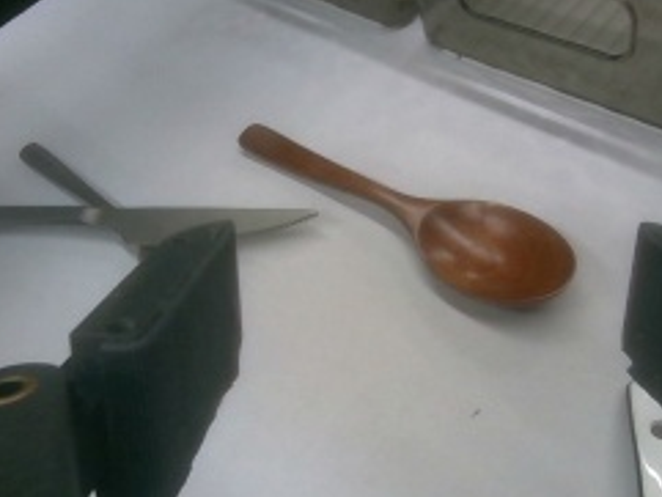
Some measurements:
Estimate depth: the wooden spoon @ (484, 248).
Answer: 218 mm
Hey, which is nearer the camera, the spot at pixel (638, 221) or the spot at pixel (31, 37)?
Answer: The spot at pixel (638, 221)
Is the spot at pixel (399, 97) at a shallower depth than the spot at pixel (339, 1)? Write 1 for yes and 0 for no.
Answer: 1
What's the depth of the spot at pixel (493, 317) in this frame?
Answer: 222 mm
Compare the depth of the spot at pixel (306, 146) and the spot at pixel (490, 174). Which is farther?
Answer: The spot at pixel (306, 146)
Distance between the spot at pixel (490, 174) and the wooden spoon @ (484, 248) please
Answer: 52 mm
